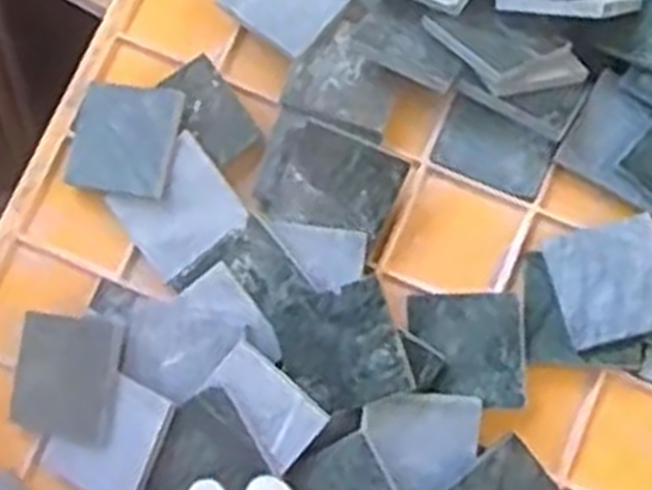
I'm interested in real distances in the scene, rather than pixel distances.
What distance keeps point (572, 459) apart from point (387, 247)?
0.389 ft

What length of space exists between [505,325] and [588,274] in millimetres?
41

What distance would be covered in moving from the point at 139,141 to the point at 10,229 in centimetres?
7.3

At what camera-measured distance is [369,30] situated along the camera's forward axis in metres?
0.491

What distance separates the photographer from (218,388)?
44.9 centimetres

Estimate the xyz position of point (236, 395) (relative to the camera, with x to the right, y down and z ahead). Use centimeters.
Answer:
(-3.7, 6.1, 44.9)

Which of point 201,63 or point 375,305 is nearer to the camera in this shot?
point 375,305

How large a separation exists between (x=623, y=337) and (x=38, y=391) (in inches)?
9.85

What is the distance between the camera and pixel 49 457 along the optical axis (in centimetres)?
46.9

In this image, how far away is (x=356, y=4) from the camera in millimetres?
504

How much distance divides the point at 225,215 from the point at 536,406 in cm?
15.6

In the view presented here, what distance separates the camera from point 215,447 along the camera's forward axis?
0.451m

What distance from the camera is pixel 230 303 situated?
466 millimetres

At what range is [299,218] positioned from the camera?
47.8cm

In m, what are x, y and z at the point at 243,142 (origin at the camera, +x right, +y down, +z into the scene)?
(-0.038, -0.047, 0.492)

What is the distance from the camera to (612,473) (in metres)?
0.470

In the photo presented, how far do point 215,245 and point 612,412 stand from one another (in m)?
0.184

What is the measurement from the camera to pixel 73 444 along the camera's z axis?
0.463m

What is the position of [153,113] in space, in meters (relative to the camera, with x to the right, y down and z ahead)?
(-0.078, -0.060, 0.485)
